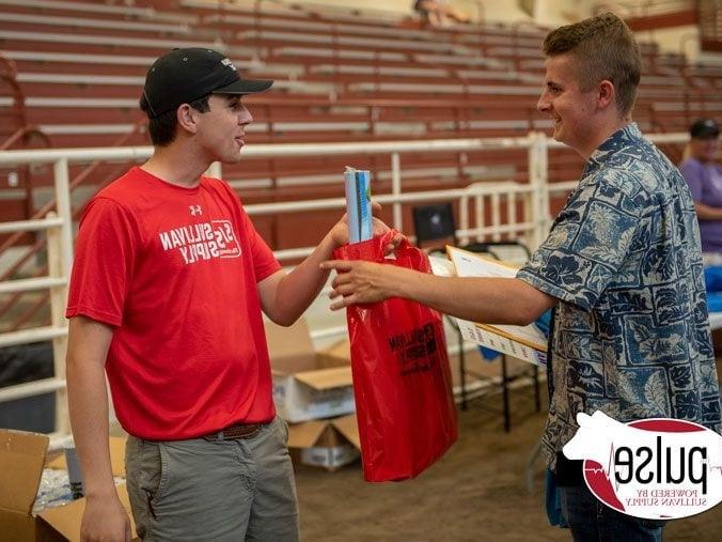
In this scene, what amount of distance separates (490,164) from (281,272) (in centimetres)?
890

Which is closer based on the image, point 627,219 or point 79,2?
point 627,219

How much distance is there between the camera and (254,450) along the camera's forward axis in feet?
5.57

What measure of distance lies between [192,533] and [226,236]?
540 millimetres

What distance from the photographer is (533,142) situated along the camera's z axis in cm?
537

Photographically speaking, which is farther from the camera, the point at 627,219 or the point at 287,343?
the point at 287,343

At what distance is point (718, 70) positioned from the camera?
18.3 m

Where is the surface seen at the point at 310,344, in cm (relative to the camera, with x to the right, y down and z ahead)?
(-24, 35, 439)

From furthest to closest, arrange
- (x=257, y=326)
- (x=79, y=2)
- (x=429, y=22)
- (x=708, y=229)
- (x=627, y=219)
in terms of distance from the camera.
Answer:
(x=429, y=22)
(x=79, y=2)
(x=708, y=229)
(x=257, y=326)
(x=627, y=219)

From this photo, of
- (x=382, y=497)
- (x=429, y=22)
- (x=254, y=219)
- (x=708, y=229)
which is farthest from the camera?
(x=429, y=22)

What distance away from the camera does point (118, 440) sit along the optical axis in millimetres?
2629

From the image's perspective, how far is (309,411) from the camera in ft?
13.3

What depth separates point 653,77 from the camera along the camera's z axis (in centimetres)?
1573

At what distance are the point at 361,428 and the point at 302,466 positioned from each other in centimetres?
238

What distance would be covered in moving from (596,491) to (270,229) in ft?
19.3

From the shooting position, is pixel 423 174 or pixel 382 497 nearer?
pixel 382 497

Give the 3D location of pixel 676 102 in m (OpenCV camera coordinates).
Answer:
(4.86, -2.60, 14.17)

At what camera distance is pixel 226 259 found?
1.71 metres

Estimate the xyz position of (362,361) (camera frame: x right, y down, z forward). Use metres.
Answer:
(0.00, 0.17, 1.72)

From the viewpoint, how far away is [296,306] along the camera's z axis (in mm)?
1876

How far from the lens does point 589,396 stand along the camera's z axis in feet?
5.02

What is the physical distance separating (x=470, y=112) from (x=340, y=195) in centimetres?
380

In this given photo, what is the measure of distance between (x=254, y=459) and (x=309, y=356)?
2673 mm
